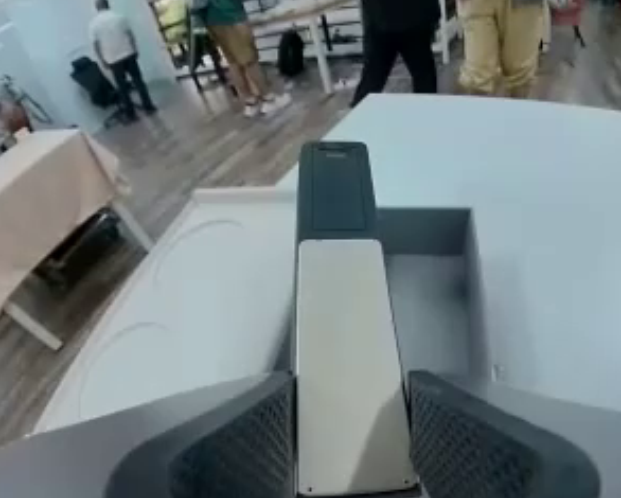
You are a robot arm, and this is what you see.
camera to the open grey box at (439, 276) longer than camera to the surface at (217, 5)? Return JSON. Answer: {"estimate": false}
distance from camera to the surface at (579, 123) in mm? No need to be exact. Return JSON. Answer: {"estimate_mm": 334}
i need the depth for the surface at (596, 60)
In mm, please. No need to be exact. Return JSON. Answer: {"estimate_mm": 1970}
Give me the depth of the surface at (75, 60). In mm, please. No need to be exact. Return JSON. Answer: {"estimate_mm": 3747}
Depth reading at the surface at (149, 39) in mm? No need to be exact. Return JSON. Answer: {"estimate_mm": 4547}
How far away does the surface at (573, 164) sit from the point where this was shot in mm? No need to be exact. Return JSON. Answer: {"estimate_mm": 290}
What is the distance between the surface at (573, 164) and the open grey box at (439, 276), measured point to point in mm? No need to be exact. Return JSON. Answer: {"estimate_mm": 234}
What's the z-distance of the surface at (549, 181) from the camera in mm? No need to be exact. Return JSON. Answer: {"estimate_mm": 286}
